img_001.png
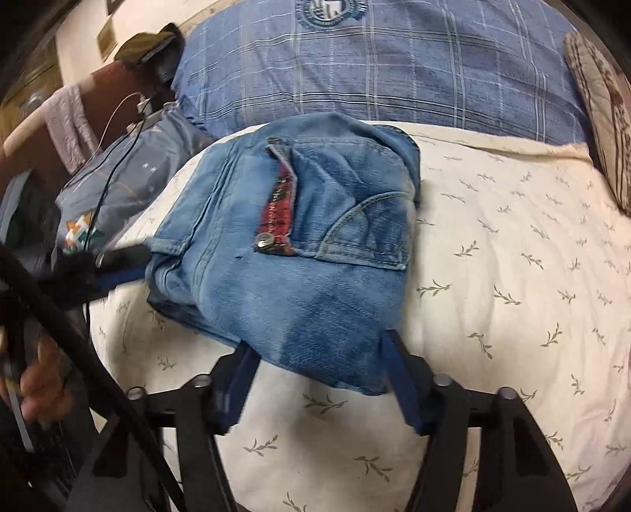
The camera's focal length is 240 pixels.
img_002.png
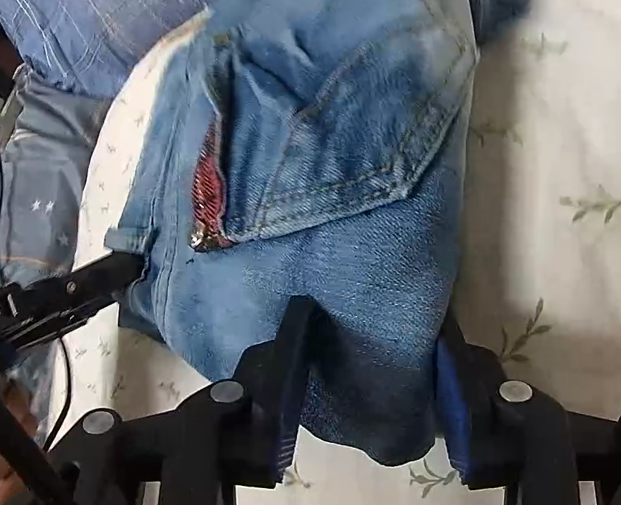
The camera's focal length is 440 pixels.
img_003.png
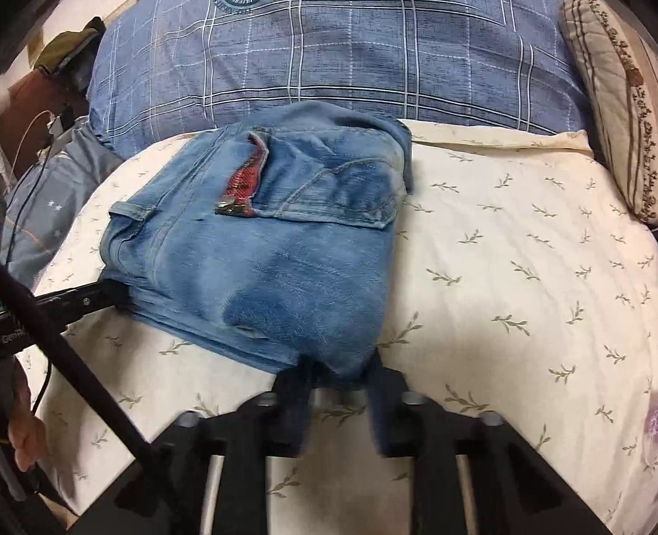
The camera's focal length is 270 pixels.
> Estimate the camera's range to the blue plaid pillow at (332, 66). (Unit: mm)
279 mm.
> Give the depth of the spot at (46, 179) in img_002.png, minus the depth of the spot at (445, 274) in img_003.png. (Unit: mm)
384 mm.
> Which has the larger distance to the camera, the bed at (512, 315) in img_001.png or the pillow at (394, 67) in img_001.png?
The pillow.
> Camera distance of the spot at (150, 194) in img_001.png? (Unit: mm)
417 mm.
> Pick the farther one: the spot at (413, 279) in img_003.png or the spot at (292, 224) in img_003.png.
The spot at (413, 279) in img_003.png.
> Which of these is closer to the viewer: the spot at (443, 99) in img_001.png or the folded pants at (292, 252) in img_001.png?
The folded pants at (292, 252) in img_001.png.
